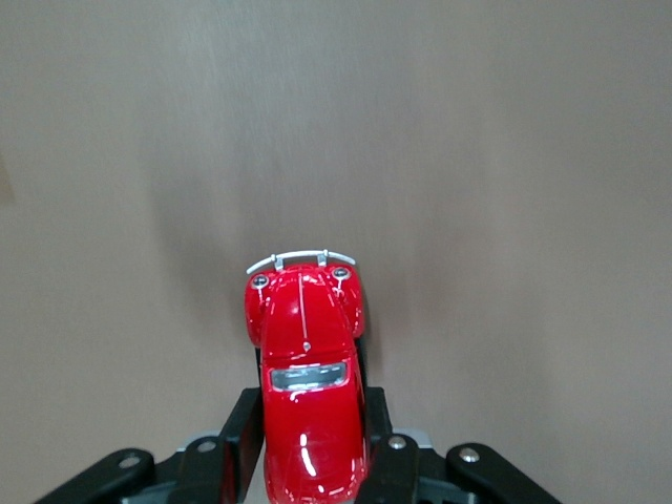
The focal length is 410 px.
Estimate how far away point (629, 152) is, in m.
0.171
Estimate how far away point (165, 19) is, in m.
0.161
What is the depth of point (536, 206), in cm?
17.1
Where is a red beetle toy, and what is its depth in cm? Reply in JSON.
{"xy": [305, 312], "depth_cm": 13.4}
